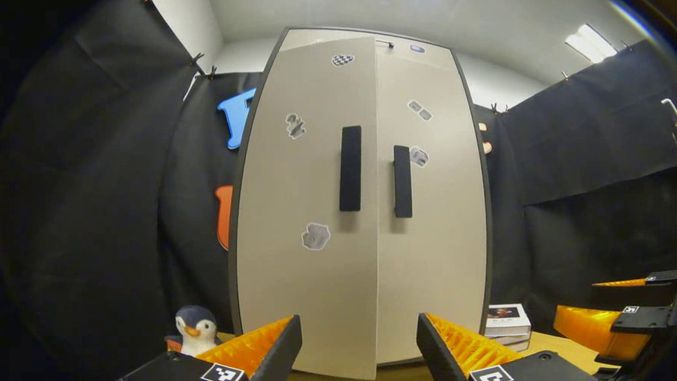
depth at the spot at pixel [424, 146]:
39.8 centimeters
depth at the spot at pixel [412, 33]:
161.8 centimeters
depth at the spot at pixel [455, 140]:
41.6 centimeters
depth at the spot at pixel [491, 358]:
6.6 centimeters
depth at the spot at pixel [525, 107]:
76.8 centimeters
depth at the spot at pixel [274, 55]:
48.3 centimeters
